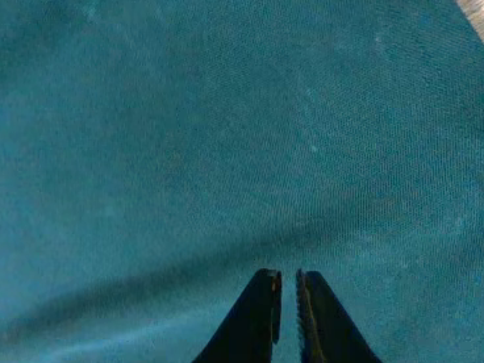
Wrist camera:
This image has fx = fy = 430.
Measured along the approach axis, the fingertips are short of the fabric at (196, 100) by 3.1 in.
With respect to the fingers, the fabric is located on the left.
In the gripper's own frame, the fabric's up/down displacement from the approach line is 0.6 in up.
